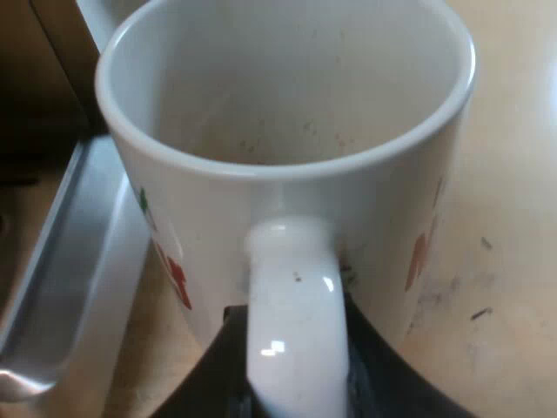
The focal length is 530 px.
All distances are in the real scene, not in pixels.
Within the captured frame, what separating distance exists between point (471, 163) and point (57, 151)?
8.16 inches

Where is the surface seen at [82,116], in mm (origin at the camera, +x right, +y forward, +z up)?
(-94, 246, 47)

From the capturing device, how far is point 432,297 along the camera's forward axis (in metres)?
0.243

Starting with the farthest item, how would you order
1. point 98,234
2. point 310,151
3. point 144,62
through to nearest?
point 98,234, point 310,151, point 144,62

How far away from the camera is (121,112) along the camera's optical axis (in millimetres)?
116

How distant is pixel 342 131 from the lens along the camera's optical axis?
0.564ft

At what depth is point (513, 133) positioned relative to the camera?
295 mm

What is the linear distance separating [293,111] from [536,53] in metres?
0.229

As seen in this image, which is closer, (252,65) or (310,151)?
(252,65)

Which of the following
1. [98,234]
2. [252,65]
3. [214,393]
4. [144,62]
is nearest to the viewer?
[214,393]

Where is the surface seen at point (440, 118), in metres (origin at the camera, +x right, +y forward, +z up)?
(0.032, 0.110, 0.020)

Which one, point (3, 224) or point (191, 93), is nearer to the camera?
point (191, 93)

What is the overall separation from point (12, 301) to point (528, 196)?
0.237m

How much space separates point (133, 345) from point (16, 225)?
0.073 meters

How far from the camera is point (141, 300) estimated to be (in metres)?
0.259

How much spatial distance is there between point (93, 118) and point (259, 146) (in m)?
0.108

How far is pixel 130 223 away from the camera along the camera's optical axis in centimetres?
23.5

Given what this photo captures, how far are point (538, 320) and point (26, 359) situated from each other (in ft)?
0.668

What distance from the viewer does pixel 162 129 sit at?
0.145 metres

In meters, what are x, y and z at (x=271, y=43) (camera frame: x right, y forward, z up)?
(-0.004, 0.155, 0.051)

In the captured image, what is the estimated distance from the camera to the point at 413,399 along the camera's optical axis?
0.073 meters

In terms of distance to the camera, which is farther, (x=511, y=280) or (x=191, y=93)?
(x=511, y=280)

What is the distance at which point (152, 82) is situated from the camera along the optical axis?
0.139m
